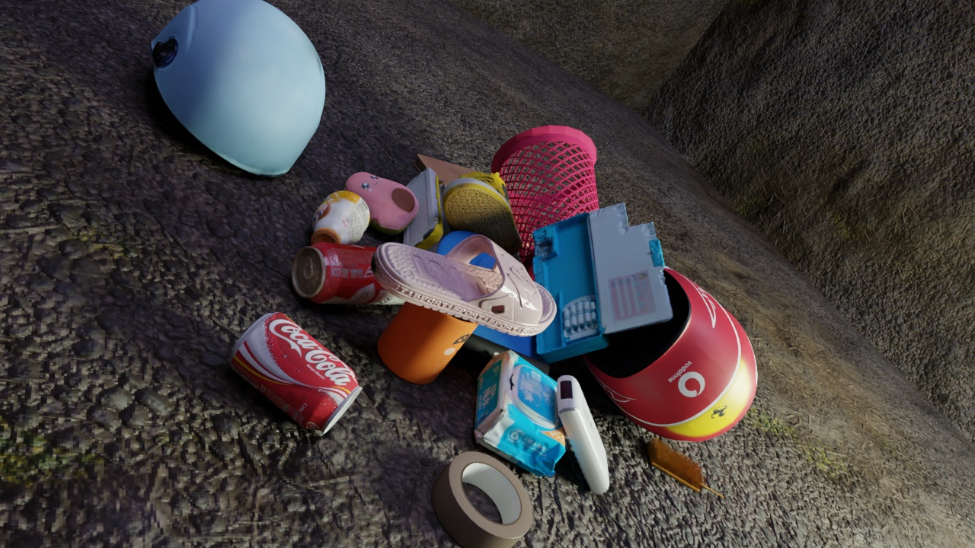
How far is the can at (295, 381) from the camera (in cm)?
61.3
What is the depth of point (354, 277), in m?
0.77
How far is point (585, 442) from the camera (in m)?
0.77
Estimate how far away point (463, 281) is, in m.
0.71
